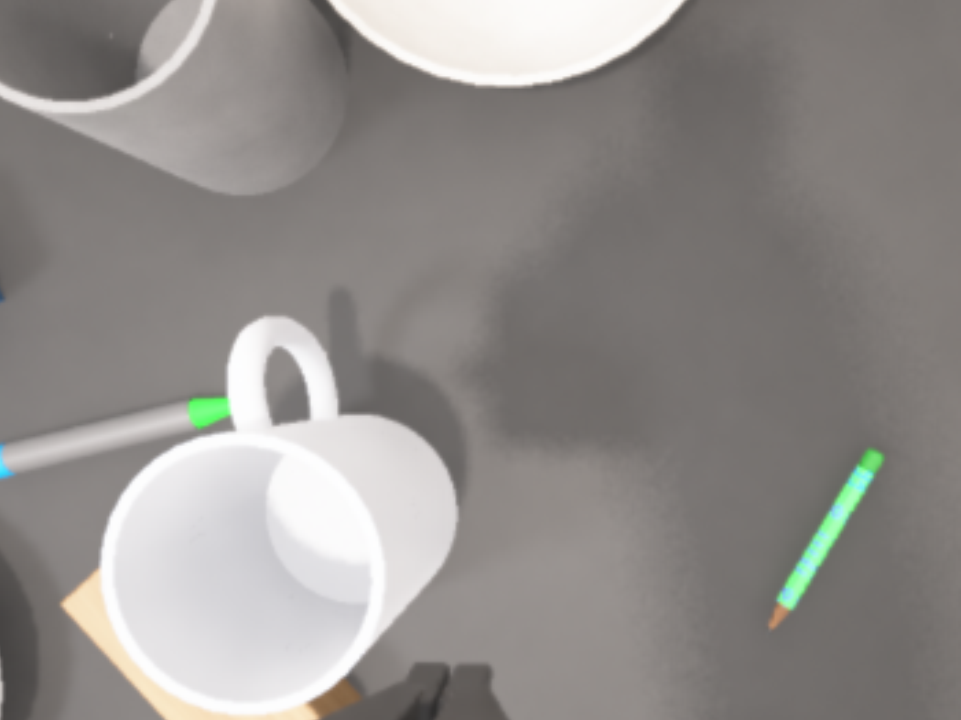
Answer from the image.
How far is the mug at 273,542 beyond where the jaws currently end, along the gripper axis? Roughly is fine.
20 centimeters from the fingertips.
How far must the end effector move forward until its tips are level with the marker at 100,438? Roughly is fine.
About 19 centimeters along the axis.
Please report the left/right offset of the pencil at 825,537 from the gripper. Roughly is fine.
Roughly 12 centimeters right.
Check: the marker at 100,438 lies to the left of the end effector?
yes
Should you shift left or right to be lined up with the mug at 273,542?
Left, judging by the image.
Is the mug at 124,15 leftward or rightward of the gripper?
For the mug at 124,15, it's left.
